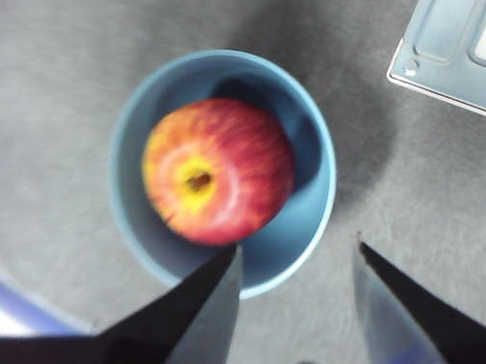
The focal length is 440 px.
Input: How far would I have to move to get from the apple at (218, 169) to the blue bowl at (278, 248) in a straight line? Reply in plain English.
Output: Straight-line distance, the apple at (218, 169) to the blue bowl at (278, 248): 60 mm.
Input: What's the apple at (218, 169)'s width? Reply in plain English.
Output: A grasp on the apple at (218, 169) requires a jaw opening of about 74 mm.
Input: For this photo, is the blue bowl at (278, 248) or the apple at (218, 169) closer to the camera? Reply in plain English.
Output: From the camera's viewpoint, the closer of the blue bowl at (278, 248) and the apple at (218, 169) is the apple.
